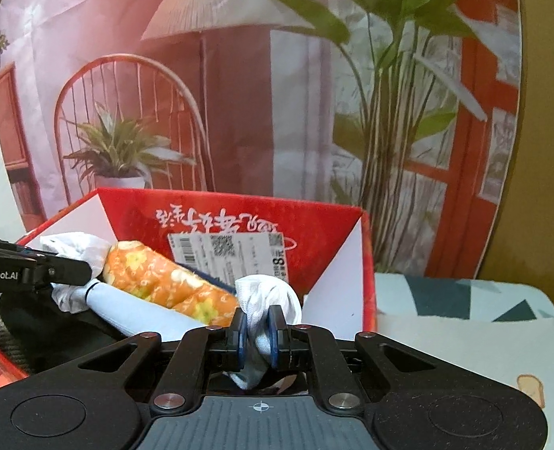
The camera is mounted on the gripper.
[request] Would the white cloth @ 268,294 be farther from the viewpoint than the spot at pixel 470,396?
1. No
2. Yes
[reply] 2. Yes
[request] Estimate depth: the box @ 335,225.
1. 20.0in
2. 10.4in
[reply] 2. 10.4in
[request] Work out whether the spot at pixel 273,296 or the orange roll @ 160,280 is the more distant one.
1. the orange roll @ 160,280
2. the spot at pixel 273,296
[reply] 1. the orange roll @ 160,280
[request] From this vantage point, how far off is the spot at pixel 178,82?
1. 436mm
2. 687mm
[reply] 1. 436mm
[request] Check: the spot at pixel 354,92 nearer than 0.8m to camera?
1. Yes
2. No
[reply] 1. Yes
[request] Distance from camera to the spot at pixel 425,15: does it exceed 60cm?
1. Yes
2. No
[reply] 2. No
